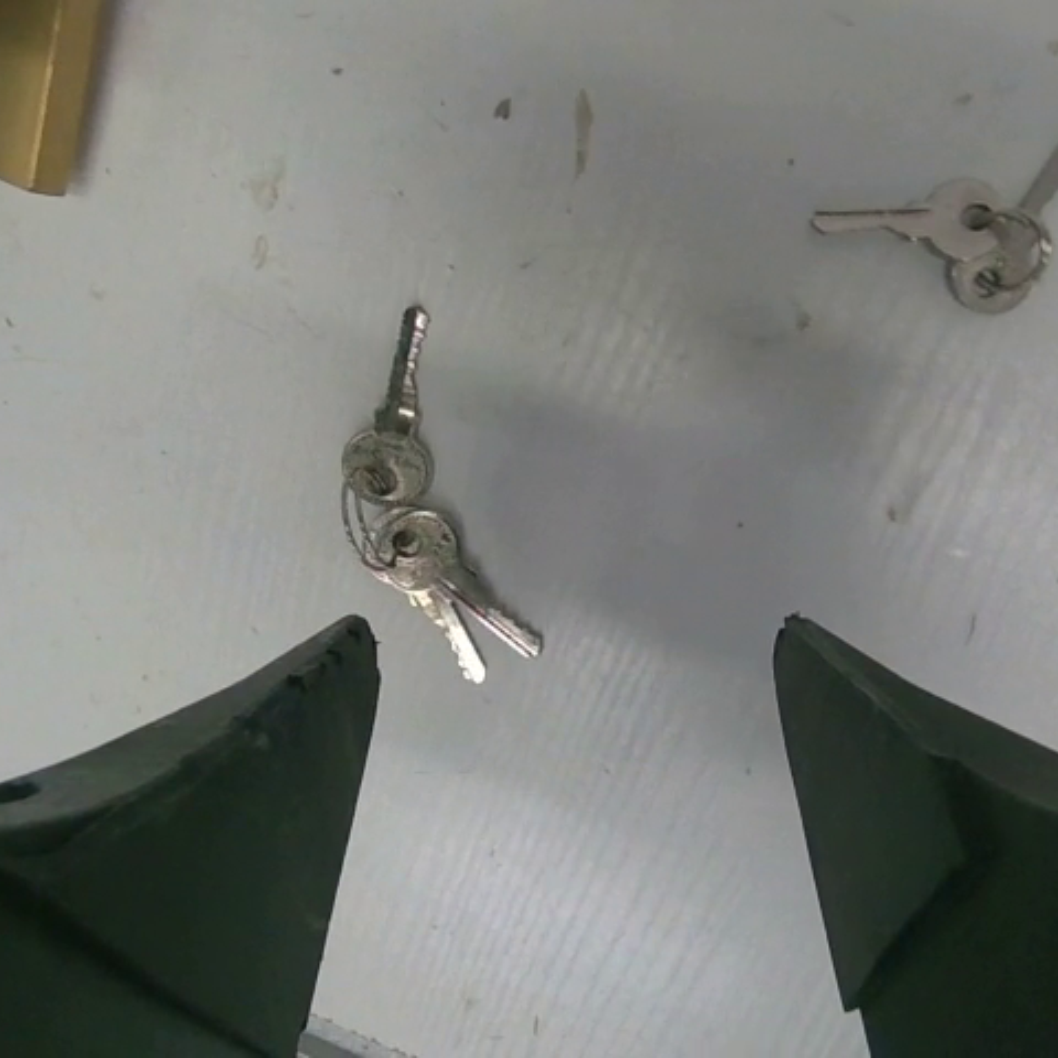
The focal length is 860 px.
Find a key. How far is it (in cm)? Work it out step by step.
Position in the image: (951, 219)
Edges: (812, 219), (986, 219)
Apparent span = 986 - 812 = 174 px
Physical span ≈ 3.2 cm
Distance = focal length · physical span / apparent span = 860 · 3.2 / 174 = 15.8 cm
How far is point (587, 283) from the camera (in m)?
0.17
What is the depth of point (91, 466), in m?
0.20
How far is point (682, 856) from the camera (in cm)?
20.2
